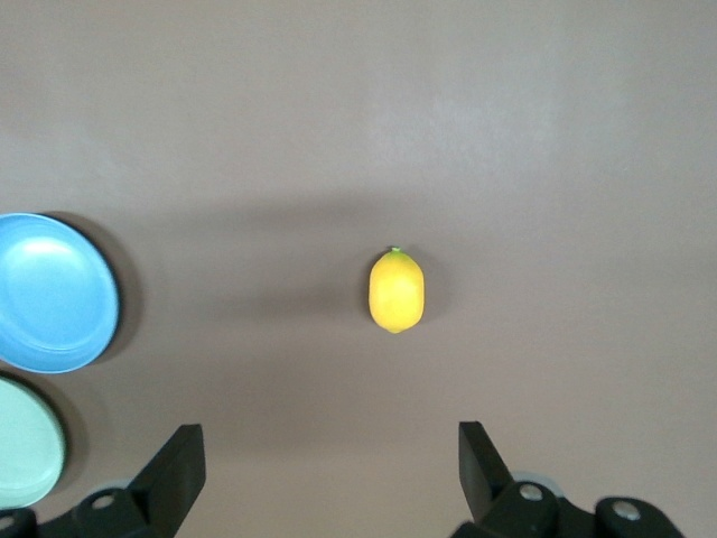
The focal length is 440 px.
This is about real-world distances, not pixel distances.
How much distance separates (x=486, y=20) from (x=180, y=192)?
37.6 cm

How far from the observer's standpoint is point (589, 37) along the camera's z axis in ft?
1.407

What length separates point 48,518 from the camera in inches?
24.07

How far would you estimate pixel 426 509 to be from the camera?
1.847 ft

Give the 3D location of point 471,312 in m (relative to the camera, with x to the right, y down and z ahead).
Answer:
(0.127, 0.048, 0.501)

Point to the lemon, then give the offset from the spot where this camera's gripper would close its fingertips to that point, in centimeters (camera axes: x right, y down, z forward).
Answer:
(396, 290), offset (4.6, -3.9, 28.2)

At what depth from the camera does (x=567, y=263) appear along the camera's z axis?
480 mm

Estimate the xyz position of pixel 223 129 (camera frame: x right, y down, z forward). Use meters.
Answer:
(-0.152, -0.156, 0.476)

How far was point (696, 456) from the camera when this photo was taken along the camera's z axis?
52.0 cm

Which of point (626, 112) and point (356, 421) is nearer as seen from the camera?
point (626, 112)

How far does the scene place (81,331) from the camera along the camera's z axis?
0.535 meters

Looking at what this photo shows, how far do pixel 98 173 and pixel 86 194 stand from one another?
0.030m

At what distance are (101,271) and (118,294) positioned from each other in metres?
0.034

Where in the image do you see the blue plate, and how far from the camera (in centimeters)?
[52,293], 52.8 centimeters

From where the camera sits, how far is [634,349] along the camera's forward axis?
1.627ft

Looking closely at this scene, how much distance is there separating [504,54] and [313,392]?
0.437m

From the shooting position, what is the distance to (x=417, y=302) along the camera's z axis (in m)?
0.452

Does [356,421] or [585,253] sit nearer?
[585,253]

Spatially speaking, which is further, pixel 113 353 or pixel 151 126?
pixel 113 353
